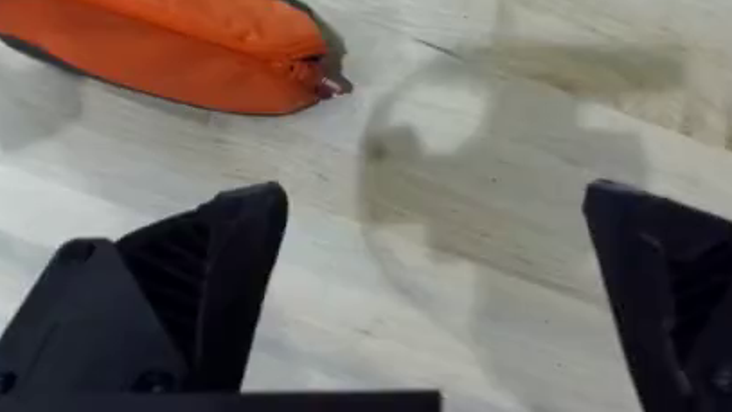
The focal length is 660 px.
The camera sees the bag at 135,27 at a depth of 394 millimetres.
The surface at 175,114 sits 478 millimetres from the camera.
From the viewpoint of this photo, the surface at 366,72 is 459 millimetres away.
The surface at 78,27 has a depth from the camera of 405 millimetres.
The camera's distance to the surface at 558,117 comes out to 449 millimetres.
